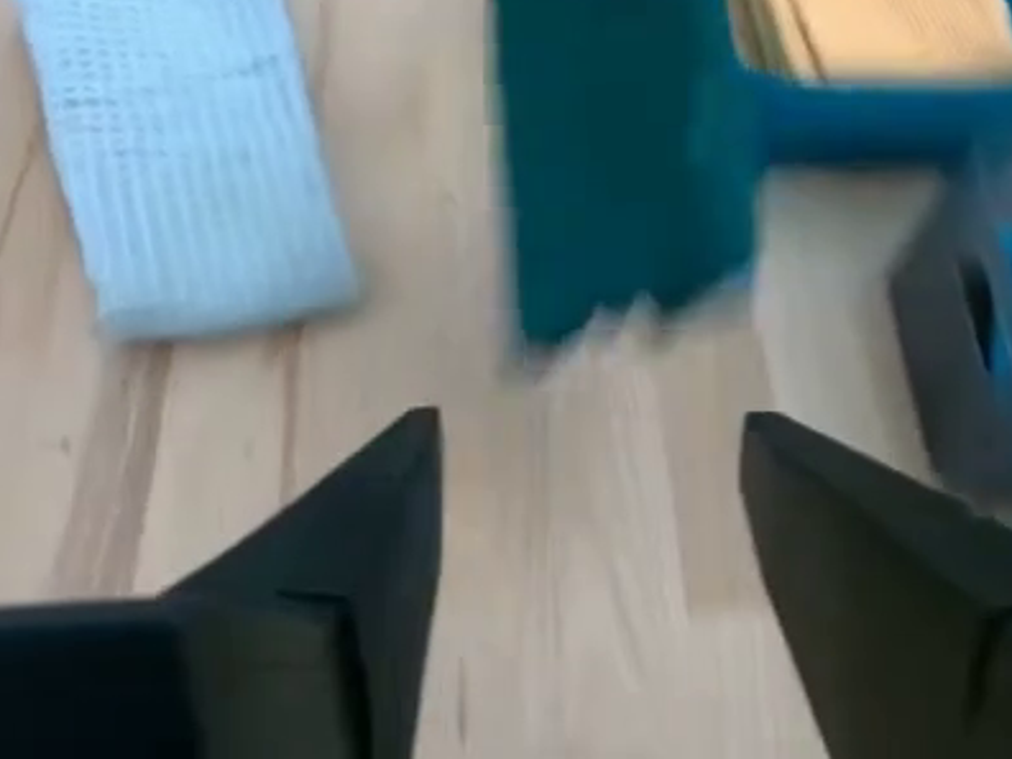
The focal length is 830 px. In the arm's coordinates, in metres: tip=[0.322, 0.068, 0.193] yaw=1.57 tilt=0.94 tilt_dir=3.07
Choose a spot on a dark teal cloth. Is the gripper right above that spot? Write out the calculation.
Dark teal cloth: pixel (629, 116)
Spot straight below the gripper: (500, 677)
Error right in the image ≈ 0.016 m
Error up in the image ≈ 0.095 m
Image right, in the arm's axes = (cos(yaw), sin(yaw)) = (cos(1.57), sin(1.57)) = (0.001, 1.000)
Image up, in the arm's axes = (-sin(yaw), cos(yaw)) = (-1.000, 0.001)
Move = error right × image right + error up × image up = 0.016 × (0.001, 1.000) + 0.095 × (-1.000, 0.001) = (-0.095, 0.016) m
New position = tip + move = (0.322, 0.068) + (-0.095, 0.016) = (0.227, 0.084) m
Distance to move = √((-0.095)² + 0.016²) = 0.096 m
Lined up (within 0.02 m)? 0.096 ≥ 0.02, so no
